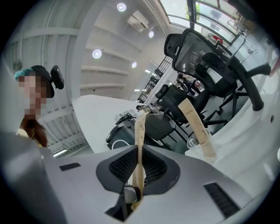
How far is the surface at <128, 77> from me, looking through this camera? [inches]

224

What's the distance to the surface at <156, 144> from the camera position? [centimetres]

100

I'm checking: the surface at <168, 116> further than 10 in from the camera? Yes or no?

yes

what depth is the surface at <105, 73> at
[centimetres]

439

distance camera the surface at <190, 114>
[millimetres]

179

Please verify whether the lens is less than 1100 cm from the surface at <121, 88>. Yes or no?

yes

